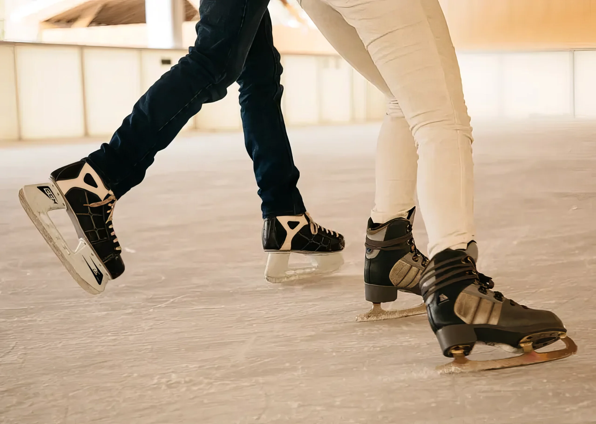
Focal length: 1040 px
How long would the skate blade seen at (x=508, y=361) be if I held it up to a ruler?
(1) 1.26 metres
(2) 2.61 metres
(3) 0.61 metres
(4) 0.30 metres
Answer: 4
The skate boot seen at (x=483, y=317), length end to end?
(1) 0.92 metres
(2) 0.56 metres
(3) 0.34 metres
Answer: 3
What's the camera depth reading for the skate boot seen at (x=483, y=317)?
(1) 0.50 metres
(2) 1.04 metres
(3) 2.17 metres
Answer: 3
